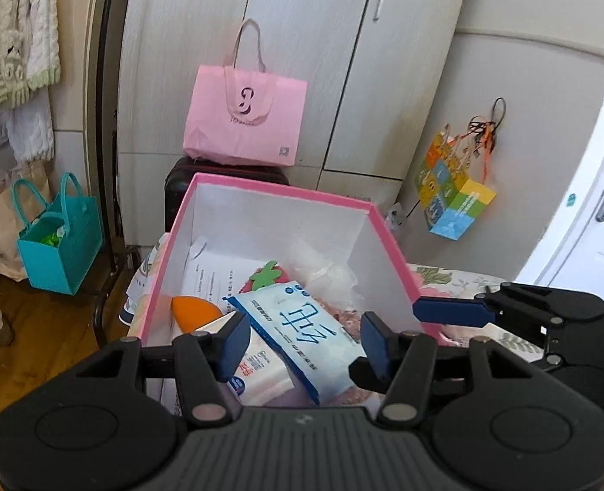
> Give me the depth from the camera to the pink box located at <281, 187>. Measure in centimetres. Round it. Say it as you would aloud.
thirty-four centimetres
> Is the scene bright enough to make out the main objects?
Yes, the room is evenly lit and the main objects are easy to make out.
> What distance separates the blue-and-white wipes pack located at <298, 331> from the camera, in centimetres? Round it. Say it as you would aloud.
twenty-six centimetres
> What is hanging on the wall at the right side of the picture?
A colourful patterned gift bag
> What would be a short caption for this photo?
Robot gripper over an open pink-edged box
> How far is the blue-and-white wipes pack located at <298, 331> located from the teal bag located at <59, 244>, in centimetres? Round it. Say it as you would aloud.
eighty-one centimetres
